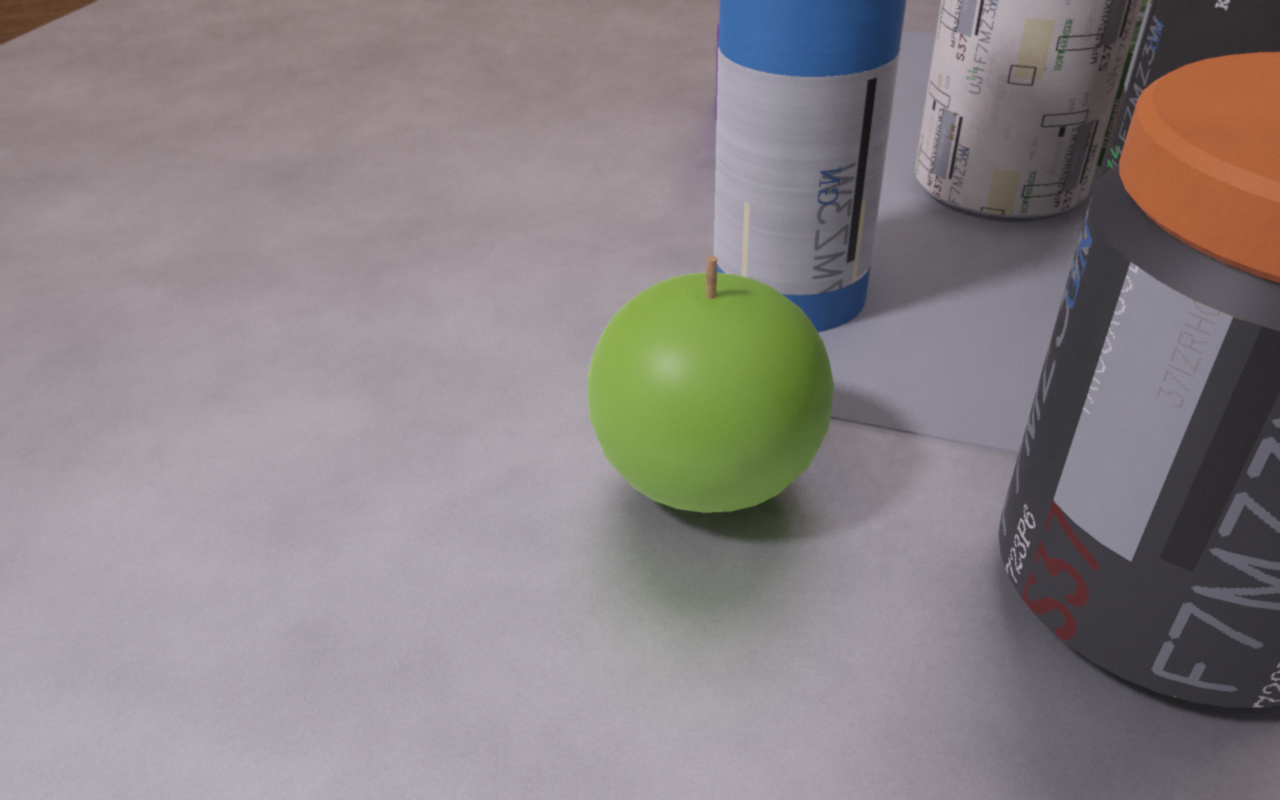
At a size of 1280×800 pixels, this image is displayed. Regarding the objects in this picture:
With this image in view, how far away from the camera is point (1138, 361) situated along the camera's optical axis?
16.8cm

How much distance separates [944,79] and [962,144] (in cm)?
2.4

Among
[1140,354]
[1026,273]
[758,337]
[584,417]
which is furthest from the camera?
[1026,273]

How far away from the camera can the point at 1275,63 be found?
0.590 feet

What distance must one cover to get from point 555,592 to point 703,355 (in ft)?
0.221

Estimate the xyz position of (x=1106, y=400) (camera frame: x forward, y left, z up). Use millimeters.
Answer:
(178, -85, 0)

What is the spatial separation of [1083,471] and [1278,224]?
6.1cm

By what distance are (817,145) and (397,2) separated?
0.434 meters

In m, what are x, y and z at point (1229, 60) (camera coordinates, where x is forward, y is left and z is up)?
(0.182, -0.110, 0.063)

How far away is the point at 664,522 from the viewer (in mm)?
250

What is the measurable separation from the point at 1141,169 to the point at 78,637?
24.3cm

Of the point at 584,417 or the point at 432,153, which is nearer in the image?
the point at 584,417

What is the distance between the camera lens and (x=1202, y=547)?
0.175 meters

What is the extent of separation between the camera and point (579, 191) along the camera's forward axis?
0.399m

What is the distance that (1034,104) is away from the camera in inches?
13.16

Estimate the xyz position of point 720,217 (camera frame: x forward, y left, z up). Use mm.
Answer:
(307, -25, 58)

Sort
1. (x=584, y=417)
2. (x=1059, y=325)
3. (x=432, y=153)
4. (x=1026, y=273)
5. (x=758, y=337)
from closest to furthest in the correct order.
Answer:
(x=1059, y=325) → (x=758, y=337) → (x=584, y=417) → (x=1026, y=273) → (x=432, y=153)

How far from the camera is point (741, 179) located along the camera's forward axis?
0.947 feet

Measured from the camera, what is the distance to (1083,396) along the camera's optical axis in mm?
184

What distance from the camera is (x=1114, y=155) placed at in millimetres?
292

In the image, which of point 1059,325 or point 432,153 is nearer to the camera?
point 1059,325
